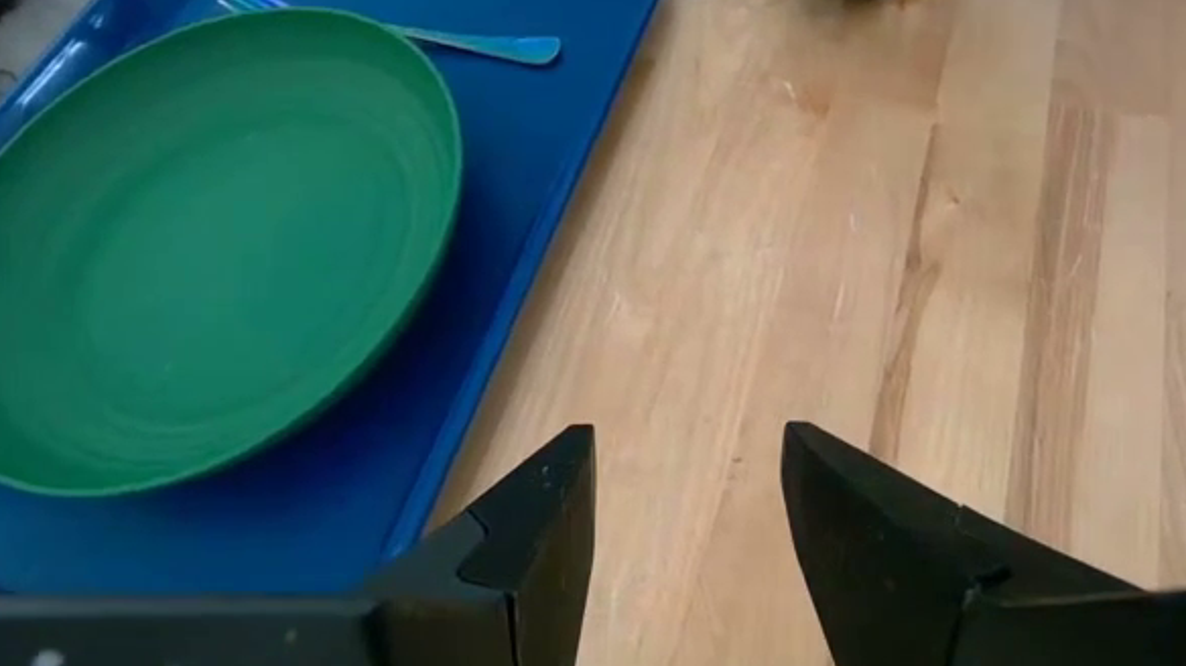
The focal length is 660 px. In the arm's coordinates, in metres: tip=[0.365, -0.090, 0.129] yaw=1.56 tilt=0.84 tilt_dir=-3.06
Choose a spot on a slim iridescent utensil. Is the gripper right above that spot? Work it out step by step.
Slim iridescent utensil: pixel (531, 51)
Going straight down, the gripper lands at: (699, 582)
Error right in the image ~ -0.077 m
Error up in the image ~ 0.278 m
Image right, in the arm's axes = (cos(yaw), sin(yaw)) = (cos(1.56), sin(1.56)) = (0.011, 1.000)
Image up, in the arm's axes = (-sin(yaw), cos(yaw)) = (-1.000, 0.011)
Move = error right * image right + error up * image up = -0.077 * (0.011, 1.000) + 0.278 * (-1.000, 0.011) = (-0.279, -0.074) m
Target = tip + move = (0.365, -0.090) + (-0.279, -0.074) = (0.086, -0.164) m
Length of the move = sqrt((-0.279)**2 + (-0.074)**2) = 0.289 m
Lined up (within 0.02 m)? 0.289 >= 0.02, so no
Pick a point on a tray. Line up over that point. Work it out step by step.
Tray: pixel (301, 518)
Going straight down, the gripper lands at: (699, 582)
Error right in the image ~ -0.157 m
Error up in the image ~ 0.028 m
Image right, in the arm's axes = (cos(yaw), sin(yaw)) = (cos(1.56), sin(1.56)) = (0.011, 1.000)
Image up, in the arm's axes = (-sin(yaw), cos(yaw)) = (-1.000, 0.011)
Move = error right * image right + error up * image up = -0.157 * (0.011, 1.000) + 0.028 * (-1.000, 0.011) = (-0.030, -0.157) m
Target = tip + move = (0.365, -0.090) + (-0.030, -0.157) = (0.335, -0.247) m
Length of the move = sqrt((-0.030)**2 + (-0.157)**2) = 0.160 m
Already lined up (within 0.02 m)? 0.160 >= 0.02, so no
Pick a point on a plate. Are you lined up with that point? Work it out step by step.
Plate: pixel (214, 206)
Going straight down, the gripper lands at: (699, 582)
Error right in the image ~ -0.237 m
Error up in the image ~ 0.186 m
Image right, in the arm's axes = (cos(yaw), sin(yaw)) = (cos(1.56), sin(1.56)) = (0.011, 1.000)
Image up, in the arm's axes = (-sin(yaw), cos(yaw)) = (-1.000, 0.011)
Move = error right * image right + error up * image up = -0.237 * (0.011, 1.000) + 0.186 * (-1.000, 0.011) = (-0.189, -0.235) m
Target = tip + move = (0.365, -0.090) + (-0.189, -0.235) = (0.176, -0.325) m
Length of the move = sqrt((-0.189)**2 + (-0.235)**2) = 0.302 m
Lined up (within 0.02 m)? 0.302 >= 0.02, so no
